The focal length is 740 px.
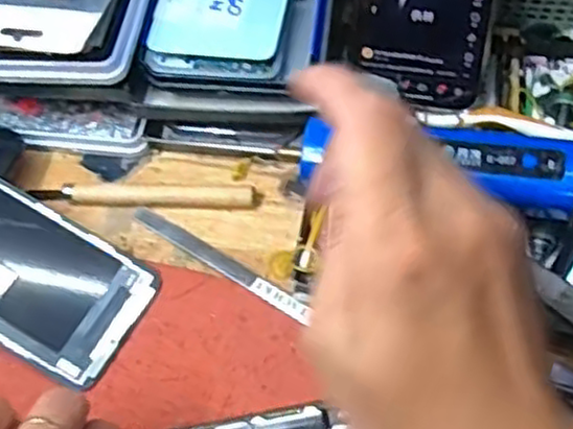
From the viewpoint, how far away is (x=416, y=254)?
21.9 centimetres

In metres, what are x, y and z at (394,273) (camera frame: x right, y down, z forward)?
(0.032, 0.017, 0.219)

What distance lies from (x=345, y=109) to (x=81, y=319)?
20.3 centimetres

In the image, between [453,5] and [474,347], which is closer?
[474,347]

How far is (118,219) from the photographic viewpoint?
16.11 inches

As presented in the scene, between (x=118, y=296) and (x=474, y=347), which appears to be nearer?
(x=474, y=347)

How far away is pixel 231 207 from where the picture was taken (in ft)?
1.332

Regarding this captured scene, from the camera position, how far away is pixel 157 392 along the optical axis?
361 millimetres

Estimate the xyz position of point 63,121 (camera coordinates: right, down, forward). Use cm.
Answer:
(-12.9, -5.4, 42.7)

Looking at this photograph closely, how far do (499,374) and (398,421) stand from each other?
0.034m

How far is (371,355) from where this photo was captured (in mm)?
228

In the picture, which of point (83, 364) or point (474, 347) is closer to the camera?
point (474, 347)

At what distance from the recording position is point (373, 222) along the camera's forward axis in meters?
0.221

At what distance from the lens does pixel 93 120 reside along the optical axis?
424 mm

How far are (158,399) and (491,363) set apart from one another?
0.602ft

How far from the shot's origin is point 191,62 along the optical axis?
38.5 centimetres

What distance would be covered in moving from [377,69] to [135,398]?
0.215m

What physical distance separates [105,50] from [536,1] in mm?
242

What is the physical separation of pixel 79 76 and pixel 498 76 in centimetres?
23.4

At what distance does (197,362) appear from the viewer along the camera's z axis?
36.6 centimetres

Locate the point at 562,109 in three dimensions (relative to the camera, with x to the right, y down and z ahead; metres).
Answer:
(0.151, -0.058, 0.396)
